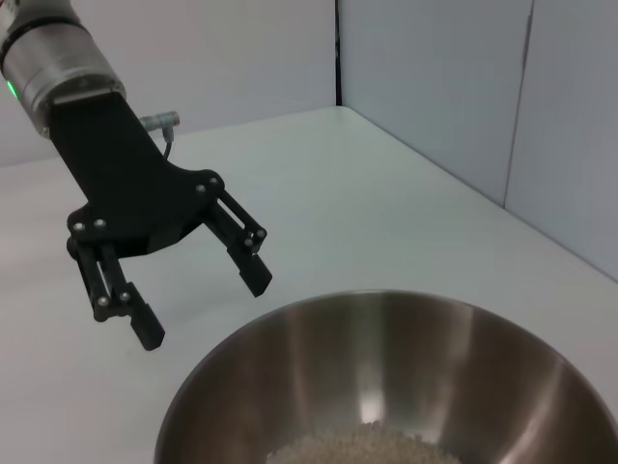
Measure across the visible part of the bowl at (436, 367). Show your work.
Actual size ≈ 20.9 cm
Edge pixels: (188, 377), (582, 377)
Apparent size = 582 - 188 = 394 px
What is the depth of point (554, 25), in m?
0.513
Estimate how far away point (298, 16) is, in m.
0.843
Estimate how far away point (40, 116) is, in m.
0.336
